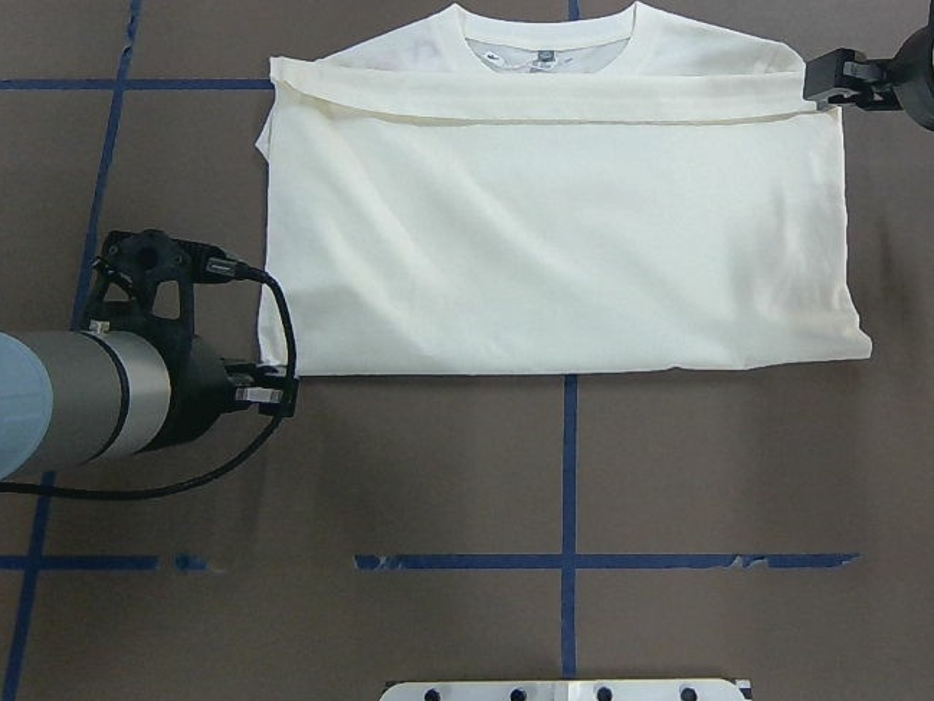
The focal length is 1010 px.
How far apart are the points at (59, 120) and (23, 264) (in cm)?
13.6
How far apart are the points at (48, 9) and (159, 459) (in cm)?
43.8
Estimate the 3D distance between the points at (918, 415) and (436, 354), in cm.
38.4
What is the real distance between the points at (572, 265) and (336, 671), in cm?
34.7
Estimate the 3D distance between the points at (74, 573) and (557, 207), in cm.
46.0
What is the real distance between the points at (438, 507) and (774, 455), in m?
0.263
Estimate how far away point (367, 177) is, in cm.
84.8
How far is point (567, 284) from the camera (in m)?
0.816
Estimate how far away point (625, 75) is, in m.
0.892
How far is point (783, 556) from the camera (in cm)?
76.1
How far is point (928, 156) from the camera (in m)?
0.883
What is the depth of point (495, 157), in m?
0.864
